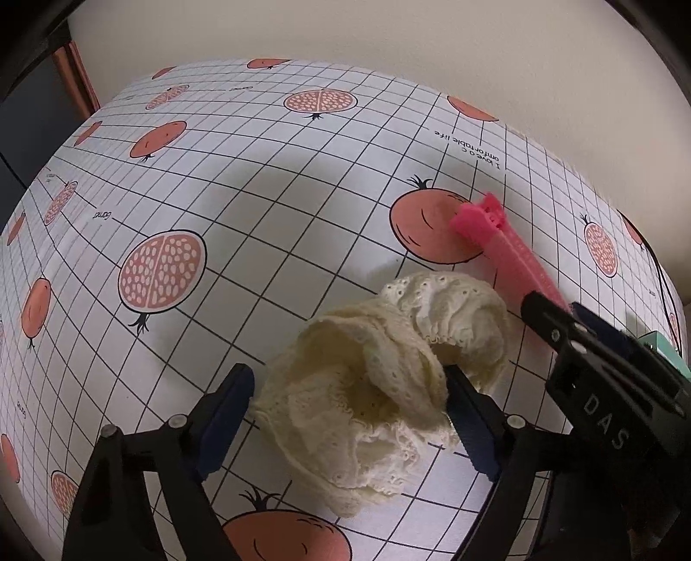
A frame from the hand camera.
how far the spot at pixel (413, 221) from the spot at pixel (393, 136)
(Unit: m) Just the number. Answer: 0.096
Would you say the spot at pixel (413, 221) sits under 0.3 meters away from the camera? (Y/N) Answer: Y
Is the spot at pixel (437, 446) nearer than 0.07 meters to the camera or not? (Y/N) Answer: N
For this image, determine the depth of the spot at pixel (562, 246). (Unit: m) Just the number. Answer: 0.167
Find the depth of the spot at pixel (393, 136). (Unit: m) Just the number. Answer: 0.193
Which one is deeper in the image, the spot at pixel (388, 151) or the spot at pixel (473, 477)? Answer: spot at pixel (388, 151)
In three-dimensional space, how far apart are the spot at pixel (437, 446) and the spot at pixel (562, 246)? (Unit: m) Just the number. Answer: 0.190
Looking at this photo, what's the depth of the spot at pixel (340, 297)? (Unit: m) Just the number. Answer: 0.139
